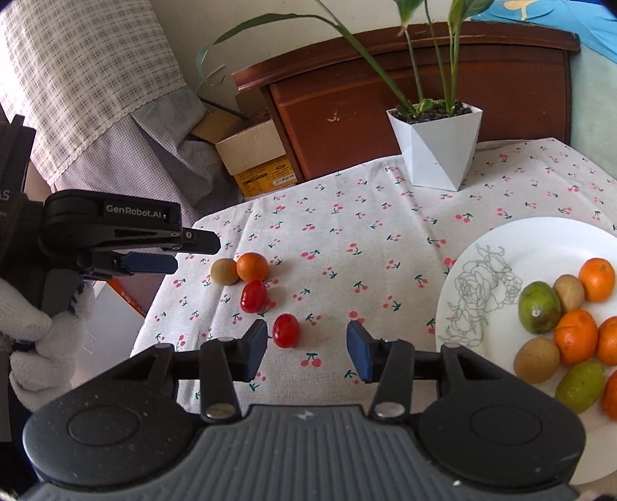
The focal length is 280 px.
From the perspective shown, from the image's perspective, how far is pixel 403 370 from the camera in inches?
2.87

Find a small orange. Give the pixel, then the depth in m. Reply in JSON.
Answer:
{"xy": [252, 266], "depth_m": 0.253}

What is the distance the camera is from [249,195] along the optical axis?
56.1 cm

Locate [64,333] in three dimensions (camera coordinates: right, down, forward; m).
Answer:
(-0.138, 0.043, 0.119)

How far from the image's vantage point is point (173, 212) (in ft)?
0.515

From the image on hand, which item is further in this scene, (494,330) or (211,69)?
(211,69)

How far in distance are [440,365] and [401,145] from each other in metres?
0.280

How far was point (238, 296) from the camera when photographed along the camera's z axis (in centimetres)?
26.0

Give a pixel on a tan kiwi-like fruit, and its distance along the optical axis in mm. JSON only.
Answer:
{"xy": [225, 271], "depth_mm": 265}

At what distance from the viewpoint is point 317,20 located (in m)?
0.519

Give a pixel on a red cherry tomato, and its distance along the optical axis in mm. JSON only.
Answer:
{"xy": [253, 295], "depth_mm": 234}

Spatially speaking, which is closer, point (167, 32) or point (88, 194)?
point (88, 194)

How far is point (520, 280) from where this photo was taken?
0.166 meters

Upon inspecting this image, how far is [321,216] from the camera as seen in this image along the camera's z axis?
31.6 cm

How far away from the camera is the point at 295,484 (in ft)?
0.121

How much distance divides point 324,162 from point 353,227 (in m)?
0.131

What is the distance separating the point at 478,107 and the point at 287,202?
291 mm

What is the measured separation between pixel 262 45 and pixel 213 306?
66.6cm

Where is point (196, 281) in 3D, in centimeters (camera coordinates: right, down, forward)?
(-11.7, 2.5, 29.7)

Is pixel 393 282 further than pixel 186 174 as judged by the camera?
No
